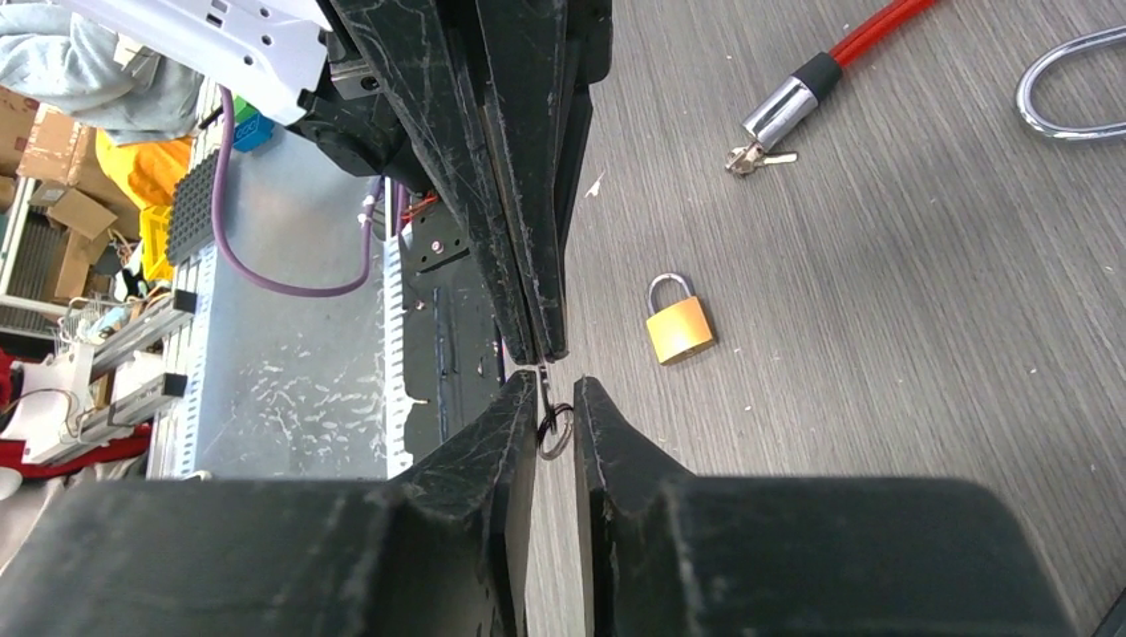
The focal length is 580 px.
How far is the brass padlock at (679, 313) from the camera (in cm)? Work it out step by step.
True size ≈ 3.6 cm
Edges: (646, 327), (700, 305)
Size in pixels = sqrt((700 - 646)^2 + (327 - 305)^2) = 58 px
Distance from the camera = focal length * true size / size in pixels = 580 * 3.6 / 58 = 36.0 cm
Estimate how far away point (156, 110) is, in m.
1.359
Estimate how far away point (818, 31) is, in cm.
35.8
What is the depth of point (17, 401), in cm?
82.5
